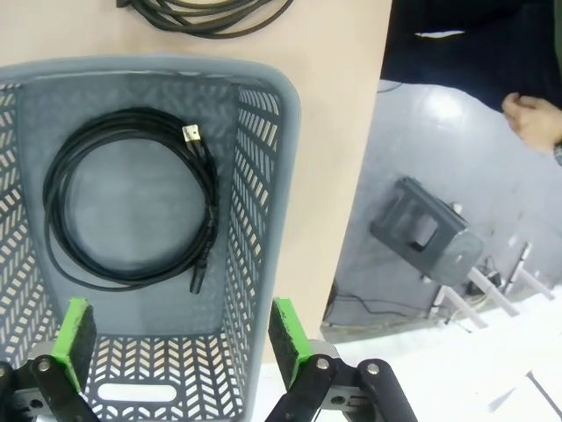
**Question:** Assess if the spot at (367,154) is at a larger distance from the camera than the spot at (249,200). (yes/no)
**Answer:** Yes.

**Question:** I'd like to know the distance between the spot at (92,223) and the spot at (144,384). Report lengths in millimetres.
**Answer:** 171

**Question:** How far into the scene is the spot at (375,296), counting from the camera in millimetres?
**Answer:** 1700

**Question:** Based on this photo, what's the distance between the spot at (367,154) and the spot at (249,200) in millimetres?
**Answer:** 1168

**Question:** What's farther from the viewpoint: the spot at (144,384) or the spot at (507,295)?
**Answer:** spot at (507,295)

**Question:** Any idea how far the spot at (129,383) is from the spot at (375,296) in millimetres?
**Answer:** 1605

**Question:** Depth of the spot at (129,383) from the viewer in millimetres?
**Answer:** 274

